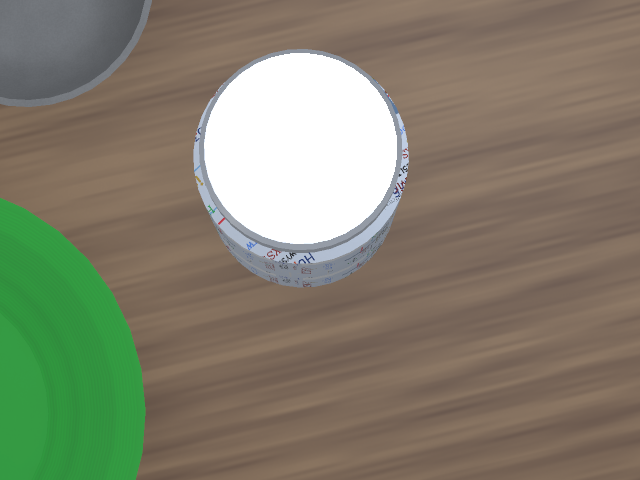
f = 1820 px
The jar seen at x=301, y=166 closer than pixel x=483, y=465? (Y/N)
Y
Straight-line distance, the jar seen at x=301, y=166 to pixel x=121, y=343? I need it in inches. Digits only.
5.9
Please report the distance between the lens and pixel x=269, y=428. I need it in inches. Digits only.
30.6
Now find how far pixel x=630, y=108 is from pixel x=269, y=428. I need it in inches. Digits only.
8.3
